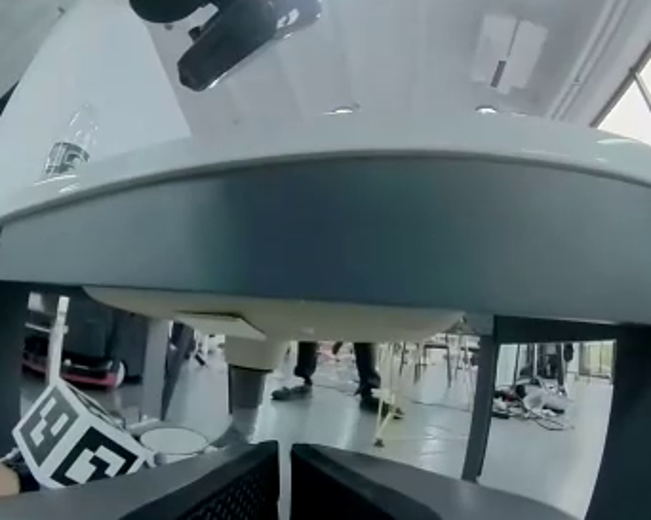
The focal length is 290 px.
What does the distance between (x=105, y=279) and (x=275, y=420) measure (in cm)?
113.1

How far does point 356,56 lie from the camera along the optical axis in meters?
5.12

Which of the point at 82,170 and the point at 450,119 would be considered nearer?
the point at 450,119

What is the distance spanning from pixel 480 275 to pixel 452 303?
18 mm

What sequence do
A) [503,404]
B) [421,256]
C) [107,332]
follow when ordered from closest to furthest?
[421,256], [107,332], [503,404]

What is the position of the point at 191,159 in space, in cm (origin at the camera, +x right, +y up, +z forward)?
(-8.4, 6.7, 17.1)

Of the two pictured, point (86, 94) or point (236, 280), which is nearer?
point (236, 280)

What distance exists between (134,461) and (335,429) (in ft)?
3.52

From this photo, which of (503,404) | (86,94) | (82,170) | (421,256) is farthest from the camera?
(86,94)

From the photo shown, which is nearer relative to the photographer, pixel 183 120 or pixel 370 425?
pixel 370 425

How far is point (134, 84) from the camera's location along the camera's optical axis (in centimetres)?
252.7

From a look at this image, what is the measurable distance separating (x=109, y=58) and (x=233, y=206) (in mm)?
3451

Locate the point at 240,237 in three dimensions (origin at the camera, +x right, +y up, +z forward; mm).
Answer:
(-46, 13, 155)

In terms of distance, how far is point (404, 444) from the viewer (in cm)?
95.6

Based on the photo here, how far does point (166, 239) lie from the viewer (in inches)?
6.51

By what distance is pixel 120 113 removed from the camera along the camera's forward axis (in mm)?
2376

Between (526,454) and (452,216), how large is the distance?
127.5 cm

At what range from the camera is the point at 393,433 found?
1073mm

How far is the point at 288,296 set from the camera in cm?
14.2

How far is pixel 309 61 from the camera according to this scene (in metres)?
5.34

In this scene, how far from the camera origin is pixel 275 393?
147.5 centimetres

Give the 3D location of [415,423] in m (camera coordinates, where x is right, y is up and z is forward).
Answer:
(0.456, -0.771, 1.239)

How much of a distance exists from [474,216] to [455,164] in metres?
0.03
